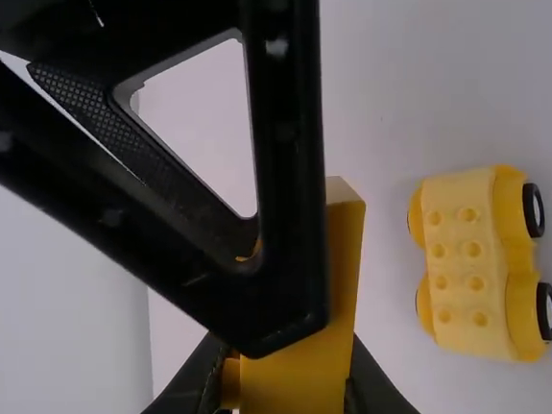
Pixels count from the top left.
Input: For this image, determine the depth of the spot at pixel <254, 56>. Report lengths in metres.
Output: It's roughly 0.043 m from the lens.
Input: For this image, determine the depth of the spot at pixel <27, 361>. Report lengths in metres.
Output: It's roughly 0.418 m from the lens.
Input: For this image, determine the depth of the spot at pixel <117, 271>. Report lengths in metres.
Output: It's roughly 0.495 m from the lens.
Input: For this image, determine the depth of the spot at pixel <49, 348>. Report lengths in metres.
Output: It's roughly 0.434 m from the lens.
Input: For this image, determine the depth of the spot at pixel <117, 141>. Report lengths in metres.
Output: It's roughly 0.090 m from the lens.
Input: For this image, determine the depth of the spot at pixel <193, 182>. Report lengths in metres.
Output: It's roughly 0.092 m from the lens.
